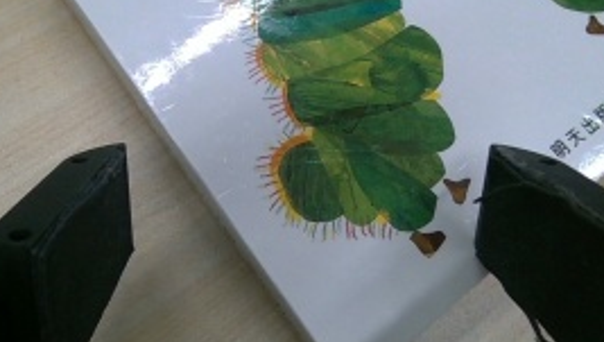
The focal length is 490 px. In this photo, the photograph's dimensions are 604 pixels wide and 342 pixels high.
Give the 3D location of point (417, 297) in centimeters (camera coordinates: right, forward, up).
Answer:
(2.2, 9.6, -2.4)

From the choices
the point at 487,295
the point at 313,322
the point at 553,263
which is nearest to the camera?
the point at 553,263

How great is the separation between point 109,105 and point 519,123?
0.10 m

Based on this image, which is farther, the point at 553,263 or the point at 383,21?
the point at 383,21

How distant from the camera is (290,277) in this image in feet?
0.34

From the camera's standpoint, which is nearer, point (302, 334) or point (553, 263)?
point (553, 263)

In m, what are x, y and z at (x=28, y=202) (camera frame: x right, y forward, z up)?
(-0.039, 0.067, -0.005)

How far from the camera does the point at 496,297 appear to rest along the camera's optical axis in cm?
12.4

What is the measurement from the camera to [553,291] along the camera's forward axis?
79mm

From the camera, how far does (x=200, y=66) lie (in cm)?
11.5

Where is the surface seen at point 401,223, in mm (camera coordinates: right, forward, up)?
(21, 106, -11)

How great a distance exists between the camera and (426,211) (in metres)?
0.10

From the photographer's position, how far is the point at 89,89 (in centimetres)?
12.6

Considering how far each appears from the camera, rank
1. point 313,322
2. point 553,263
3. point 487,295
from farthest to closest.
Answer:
point 487,295
point 313,322
point 553,263

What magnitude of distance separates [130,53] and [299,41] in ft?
0.14

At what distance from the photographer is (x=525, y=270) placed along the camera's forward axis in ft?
0.28

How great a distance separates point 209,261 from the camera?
11.4 cm

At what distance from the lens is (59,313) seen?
0.06m

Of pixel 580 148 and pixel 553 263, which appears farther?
pixel 580 148

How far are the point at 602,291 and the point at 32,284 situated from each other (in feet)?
0.24

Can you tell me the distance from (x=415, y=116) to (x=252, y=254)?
45 millimetres

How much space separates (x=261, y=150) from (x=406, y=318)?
0.04 meters
